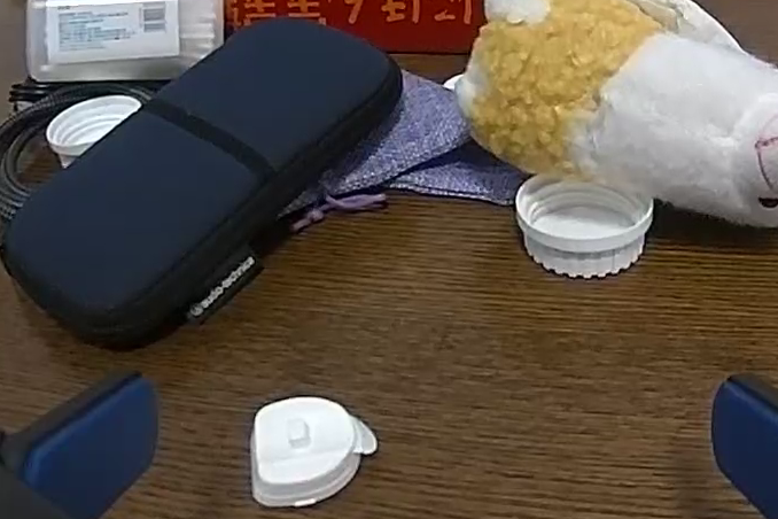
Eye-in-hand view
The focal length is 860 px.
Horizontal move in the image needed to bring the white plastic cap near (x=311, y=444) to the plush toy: right.
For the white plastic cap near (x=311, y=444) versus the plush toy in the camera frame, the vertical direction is down.
